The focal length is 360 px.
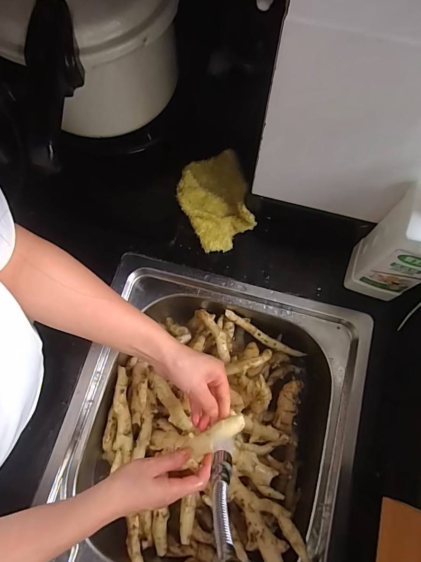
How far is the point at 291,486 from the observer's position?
55.3cm

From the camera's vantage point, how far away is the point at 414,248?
393mm

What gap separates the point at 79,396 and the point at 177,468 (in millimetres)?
188

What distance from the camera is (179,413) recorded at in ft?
1.78

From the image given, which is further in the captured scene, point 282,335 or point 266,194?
point 282,335

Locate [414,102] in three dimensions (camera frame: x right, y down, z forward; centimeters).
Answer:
(18.5, -16.2, 32.1)

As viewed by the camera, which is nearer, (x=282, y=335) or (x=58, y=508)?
(x=58, y=508)

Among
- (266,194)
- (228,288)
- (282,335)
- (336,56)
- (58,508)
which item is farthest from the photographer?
(282,335)

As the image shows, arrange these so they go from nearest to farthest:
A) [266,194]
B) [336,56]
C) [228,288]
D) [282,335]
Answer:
[336,56] < [266,194] < [228,288] < [282,335]

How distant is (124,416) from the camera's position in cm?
55.7

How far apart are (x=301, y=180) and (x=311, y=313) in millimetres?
215

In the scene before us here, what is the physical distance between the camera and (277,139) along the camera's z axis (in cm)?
41.1

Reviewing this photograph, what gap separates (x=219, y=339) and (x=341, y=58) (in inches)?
16.77

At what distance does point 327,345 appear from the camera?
0.57m

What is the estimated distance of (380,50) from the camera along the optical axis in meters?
0.29

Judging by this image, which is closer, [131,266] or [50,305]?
[50,305]

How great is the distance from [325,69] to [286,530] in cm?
55.9

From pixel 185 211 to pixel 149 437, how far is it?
0.36 m

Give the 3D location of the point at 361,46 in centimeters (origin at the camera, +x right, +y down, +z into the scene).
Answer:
(12.2, -18.9, 28.7)

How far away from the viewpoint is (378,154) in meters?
0.39

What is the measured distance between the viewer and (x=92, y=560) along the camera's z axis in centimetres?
47.5

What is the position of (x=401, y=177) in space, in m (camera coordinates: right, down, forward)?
(0.223, -0.120, 0.412)

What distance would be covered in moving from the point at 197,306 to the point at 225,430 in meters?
0.25
